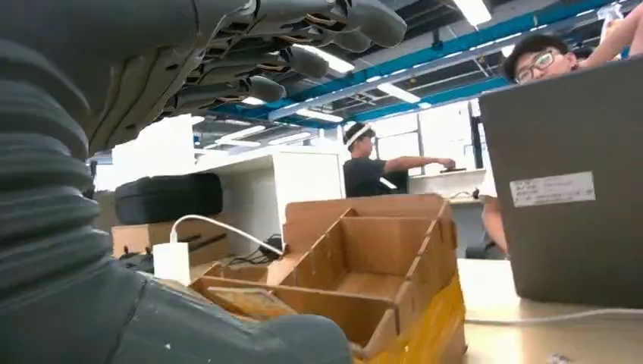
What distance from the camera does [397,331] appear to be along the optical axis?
193 millimetres

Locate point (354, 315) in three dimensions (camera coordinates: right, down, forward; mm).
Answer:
(16, 83, 212)

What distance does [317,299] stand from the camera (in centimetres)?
22.7

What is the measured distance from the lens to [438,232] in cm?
27.3

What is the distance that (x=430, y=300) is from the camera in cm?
24.1

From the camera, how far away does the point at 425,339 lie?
225mm

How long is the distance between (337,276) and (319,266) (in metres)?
0.032

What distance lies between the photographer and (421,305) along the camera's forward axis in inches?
8.92

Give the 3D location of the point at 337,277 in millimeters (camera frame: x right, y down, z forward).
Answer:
(7, 89, 328)

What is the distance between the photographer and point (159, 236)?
74.8cm

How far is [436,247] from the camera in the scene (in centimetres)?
26.3

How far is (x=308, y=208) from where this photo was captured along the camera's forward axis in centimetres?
38.9

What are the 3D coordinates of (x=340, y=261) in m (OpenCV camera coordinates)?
(0.011, 0.074, 0.332)
